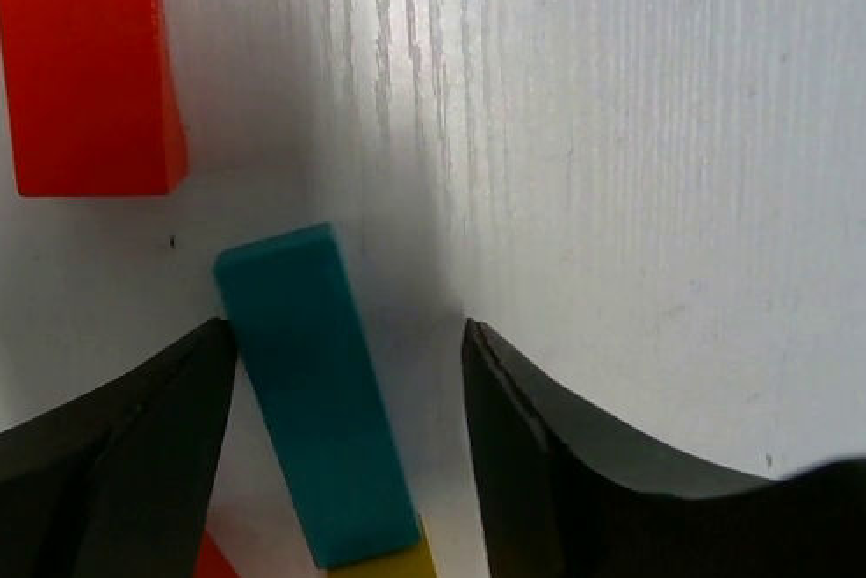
Keeping the teal bar near x=283, y=285 visible while masking the short red block near x=97, y=130, from which side of the image should a card slide in: left or right?
A. left
B. right
Answer: A
Would a leftward swipe starting at the short red block near x=97, y=130, as seen by the camera, head toward the teal bar near x=283, y=285?
A. no
B. yes
Answer: A
